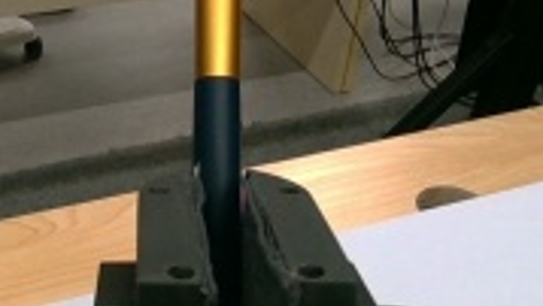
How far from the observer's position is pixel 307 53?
1841 millimetres

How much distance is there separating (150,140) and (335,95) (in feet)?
1.727

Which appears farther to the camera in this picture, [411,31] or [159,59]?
[411,31]

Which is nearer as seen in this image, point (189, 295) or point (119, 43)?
point (189, 295)

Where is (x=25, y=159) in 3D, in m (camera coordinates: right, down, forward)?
(-0.539, 0.012, 1.381)

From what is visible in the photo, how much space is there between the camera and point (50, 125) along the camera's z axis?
149.0 cm

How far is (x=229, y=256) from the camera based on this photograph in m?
0.100

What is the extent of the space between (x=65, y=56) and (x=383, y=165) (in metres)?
1.462

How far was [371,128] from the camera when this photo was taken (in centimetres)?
165.2

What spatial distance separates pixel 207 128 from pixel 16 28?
1.731m

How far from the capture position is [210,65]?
0.329 feet

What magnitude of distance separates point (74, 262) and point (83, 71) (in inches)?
56.23

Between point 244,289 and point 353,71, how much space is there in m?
1.677

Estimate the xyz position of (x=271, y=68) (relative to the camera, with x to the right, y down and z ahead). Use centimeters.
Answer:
(-0.9, -23.0, 184.8)

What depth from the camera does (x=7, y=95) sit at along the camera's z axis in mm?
1577

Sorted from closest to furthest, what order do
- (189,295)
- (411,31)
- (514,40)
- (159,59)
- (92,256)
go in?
(189,295)
(92,256)
(514,40)
(159,59)
(411,31)

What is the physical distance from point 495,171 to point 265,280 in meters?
0.433

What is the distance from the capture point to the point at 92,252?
375 mm

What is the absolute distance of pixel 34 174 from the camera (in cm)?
134.0

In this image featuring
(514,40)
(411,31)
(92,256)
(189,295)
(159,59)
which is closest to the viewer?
(189,295)

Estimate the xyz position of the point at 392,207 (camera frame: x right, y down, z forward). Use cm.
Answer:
(7.6, 3.6, 44.7)

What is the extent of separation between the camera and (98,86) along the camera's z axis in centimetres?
165.4
